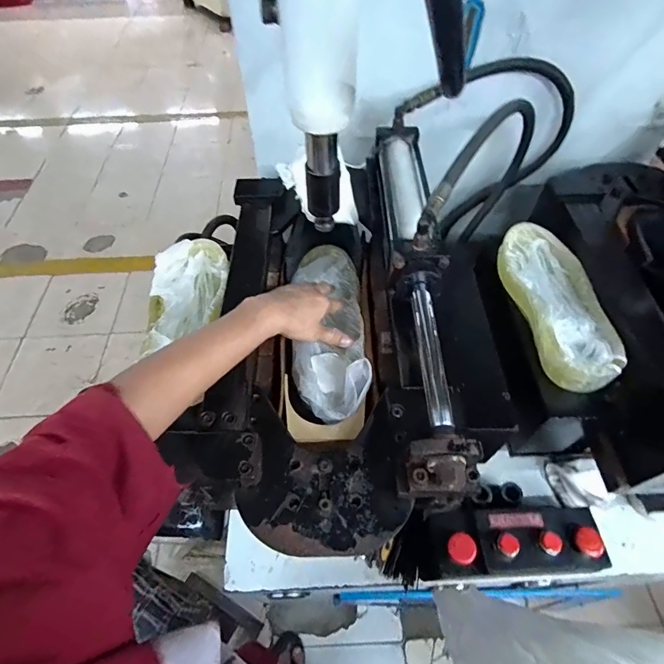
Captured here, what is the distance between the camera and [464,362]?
23.55 inches

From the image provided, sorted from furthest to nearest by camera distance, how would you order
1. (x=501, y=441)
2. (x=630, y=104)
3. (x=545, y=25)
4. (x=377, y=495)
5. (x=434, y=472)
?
(x=630, y=104)
(x=545, y=25)
(x=501, y=441)
(x=377, y=495)
(x=434, y=472)

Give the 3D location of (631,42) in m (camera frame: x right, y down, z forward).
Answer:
(0.484, -0.469, 0.661)

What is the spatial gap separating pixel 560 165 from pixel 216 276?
725 millimetres

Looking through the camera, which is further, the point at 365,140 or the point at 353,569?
the point at 365,140

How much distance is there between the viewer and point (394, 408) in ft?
1.522

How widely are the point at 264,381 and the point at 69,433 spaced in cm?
25.7

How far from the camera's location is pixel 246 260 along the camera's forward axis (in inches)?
23.52

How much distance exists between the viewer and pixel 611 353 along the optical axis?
21.46 inches

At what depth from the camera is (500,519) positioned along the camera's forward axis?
0.604 metres

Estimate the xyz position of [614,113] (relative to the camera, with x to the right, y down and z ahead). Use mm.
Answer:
(527, -408, 763)

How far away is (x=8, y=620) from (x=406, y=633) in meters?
1.298

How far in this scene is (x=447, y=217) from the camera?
2.984 feet

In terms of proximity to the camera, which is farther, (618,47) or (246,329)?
(618,47)

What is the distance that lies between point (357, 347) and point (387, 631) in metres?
1.077

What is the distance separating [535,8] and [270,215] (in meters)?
0.513

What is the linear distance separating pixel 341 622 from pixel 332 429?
1045 mm

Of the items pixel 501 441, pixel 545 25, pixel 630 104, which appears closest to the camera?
pixel 501 441

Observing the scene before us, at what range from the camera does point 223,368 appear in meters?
0.436

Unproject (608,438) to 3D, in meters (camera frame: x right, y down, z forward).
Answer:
(0.392, 0.151, 0.579)

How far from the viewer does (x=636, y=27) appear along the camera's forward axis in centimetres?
64.6

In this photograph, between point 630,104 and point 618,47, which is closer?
point 618,47

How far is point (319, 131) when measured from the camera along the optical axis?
1.121ft
